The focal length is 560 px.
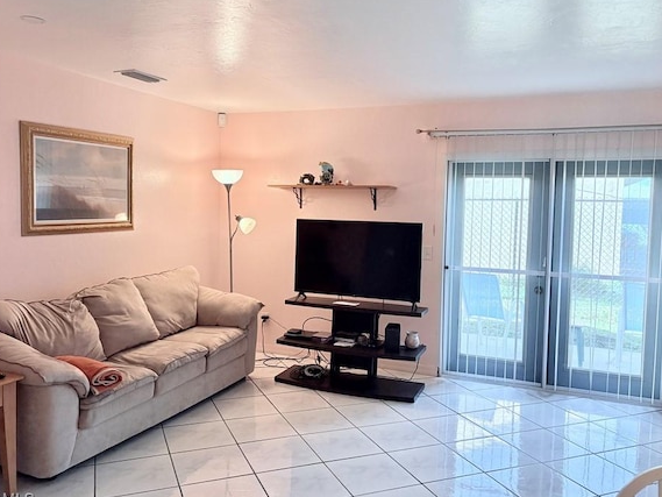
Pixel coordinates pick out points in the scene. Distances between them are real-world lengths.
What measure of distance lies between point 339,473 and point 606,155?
120 inches

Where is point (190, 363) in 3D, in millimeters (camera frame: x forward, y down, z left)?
(3785, 784, 960)

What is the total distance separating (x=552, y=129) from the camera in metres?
4.39

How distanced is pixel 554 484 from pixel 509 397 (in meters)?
1.36

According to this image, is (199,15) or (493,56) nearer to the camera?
(199,15)

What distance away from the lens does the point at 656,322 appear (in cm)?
425

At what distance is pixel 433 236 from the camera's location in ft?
15.9

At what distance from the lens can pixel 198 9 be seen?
2.52 metres

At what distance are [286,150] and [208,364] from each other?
7.46ft

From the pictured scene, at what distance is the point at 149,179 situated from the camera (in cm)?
469

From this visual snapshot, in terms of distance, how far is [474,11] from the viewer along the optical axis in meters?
2.47

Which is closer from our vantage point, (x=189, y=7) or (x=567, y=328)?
(x=189, y=7)

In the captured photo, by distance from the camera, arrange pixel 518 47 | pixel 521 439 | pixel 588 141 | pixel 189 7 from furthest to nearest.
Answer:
pixel 588 141 → pixel 521 439 → pixel 518 47 → pixel 189 7

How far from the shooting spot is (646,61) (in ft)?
10.9

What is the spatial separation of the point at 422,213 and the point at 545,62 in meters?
1.79

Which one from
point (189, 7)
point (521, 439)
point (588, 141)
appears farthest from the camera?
point (588, 141)

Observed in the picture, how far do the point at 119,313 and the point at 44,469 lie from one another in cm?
116

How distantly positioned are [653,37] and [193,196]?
152 inches

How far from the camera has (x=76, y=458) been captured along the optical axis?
2983mm

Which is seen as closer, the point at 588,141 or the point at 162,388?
the point at 162,388

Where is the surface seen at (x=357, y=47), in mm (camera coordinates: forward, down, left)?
(3090, -1126, -149)

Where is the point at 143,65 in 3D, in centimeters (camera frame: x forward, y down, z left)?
(361, -120, 124)

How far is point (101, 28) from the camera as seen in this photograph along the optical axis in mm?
2819
